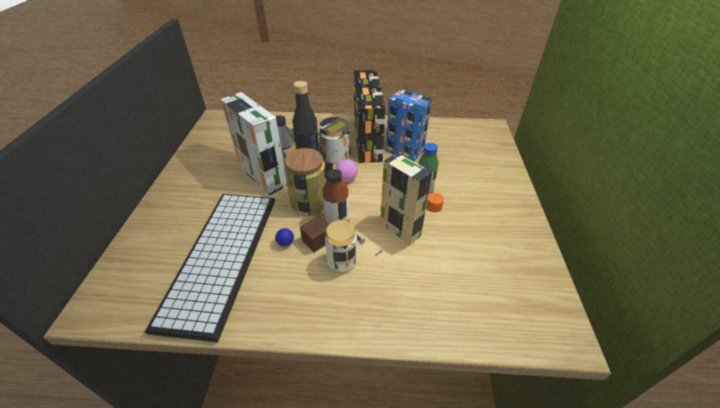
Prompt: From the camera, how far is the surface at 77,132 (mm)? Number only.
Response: 708

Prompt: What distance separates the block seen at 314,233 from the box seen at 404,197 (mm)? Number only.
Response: 199

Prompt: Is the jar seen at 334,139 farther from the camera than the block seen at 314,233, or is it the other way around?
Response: jar

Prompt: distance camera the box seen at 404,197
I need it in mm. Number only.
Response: 729

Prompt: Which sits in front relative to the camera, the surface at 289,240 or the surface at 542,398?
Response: surface at 289,240

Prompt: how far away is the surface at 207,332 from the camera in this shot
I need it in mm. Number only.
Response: 639

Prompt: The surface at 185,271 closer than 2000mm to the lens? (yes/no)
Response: yes

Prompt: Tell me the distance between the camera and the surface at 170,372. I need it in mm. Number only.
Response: 1075

